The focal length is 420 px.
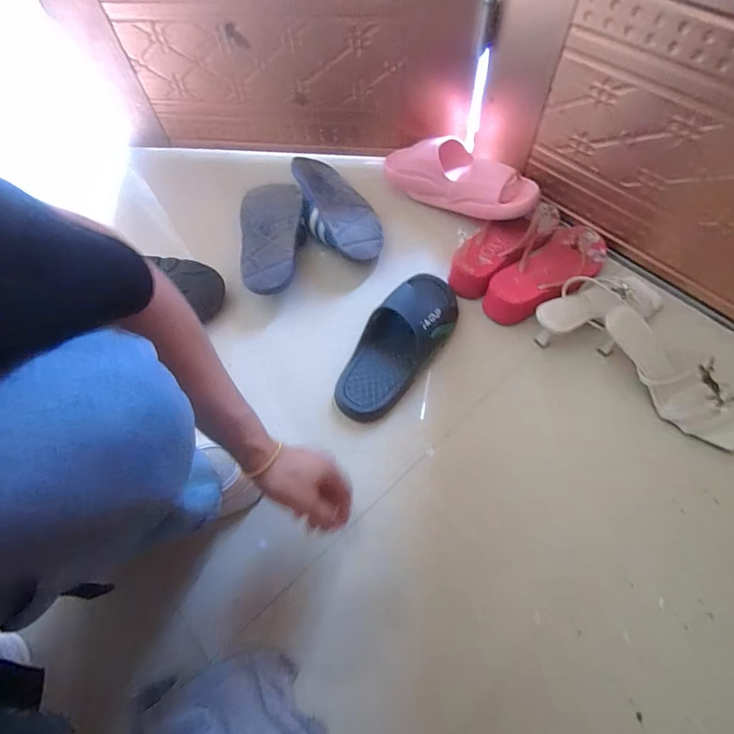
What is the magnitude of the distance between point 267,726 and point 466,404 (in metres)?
0.434

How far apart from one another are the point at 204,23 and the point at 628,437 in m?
0.916

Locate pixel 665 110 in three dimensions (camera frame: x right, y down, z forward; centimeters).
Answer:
(37.4, -32.1, 52.2)

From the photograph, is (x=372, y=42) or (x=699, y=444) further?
(x=372, y=42)

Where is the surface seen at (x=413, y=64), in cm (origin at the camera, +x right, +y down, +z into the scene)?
(7.6, -50.2, 68.9)

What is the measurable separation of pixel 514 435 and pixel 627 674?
11.00 inches

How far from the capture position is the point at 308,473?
15.46 inches

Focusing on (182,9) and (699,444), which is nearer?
(699,444)

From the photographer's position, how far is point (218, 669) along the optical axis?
1.463 ft

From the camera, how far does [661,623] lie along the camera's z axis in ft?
1.498

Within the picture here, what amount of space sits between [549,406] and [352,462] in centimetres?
29.0

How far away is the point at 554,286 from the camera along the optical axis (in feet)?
2.016

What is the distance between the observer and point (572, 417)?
0.577m

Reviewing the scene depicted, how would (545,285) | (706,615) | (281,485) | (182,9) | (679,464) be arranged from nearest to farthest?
(281,485) < (706,615) < (679,464) < (545,285) < (182,9)

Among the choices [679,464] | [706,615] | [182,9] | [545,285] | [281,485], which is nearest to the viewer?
[281,485]

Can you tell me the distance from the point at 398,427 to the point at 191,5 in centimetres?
75.2

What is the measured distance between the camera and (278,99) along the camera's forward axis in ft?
2.552

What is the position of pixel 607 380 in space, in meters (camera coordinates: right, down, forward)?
(0.340, 0.019, 0.588)

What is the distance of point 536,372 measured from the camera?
0.611m

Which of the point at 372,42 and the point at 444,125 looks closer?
the point at 372,42

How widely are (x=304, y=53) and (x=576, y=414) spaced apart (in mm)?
724

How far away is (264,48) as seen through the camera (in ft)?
2.318

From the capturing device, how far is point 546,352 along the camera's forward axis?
61.6 cm
